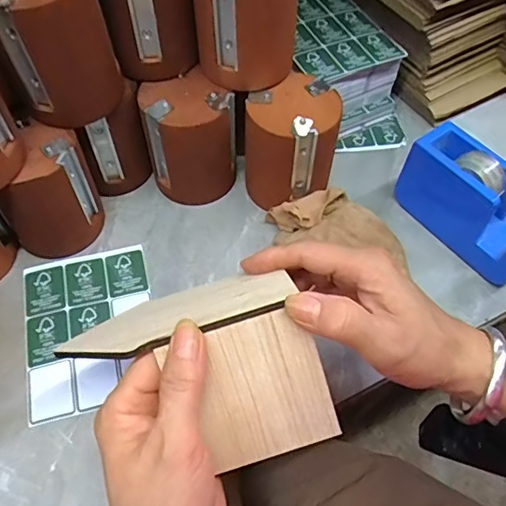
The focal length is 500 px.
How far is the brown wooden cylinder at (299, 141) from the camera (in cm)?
44.3
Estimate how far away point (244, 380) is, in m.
0.276
